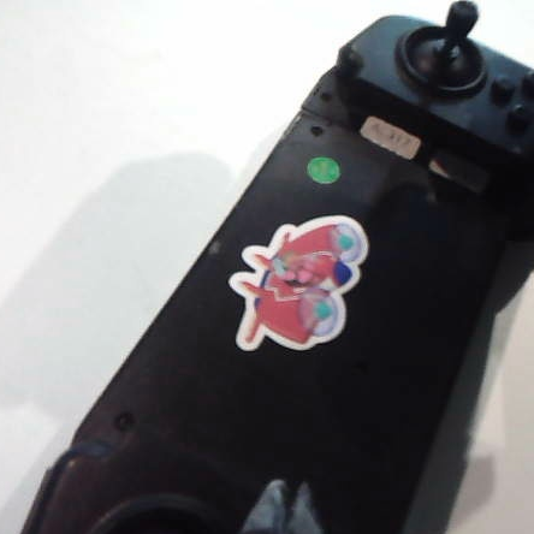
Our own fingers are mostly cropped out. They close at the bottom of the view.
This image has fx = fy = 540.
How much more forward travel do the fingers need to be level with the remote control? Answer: 47 millimetres.
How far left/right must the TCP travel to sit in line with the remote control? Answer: 9 millimetres to the right.
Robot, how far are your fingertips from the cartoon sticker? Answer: 73 millimetres.
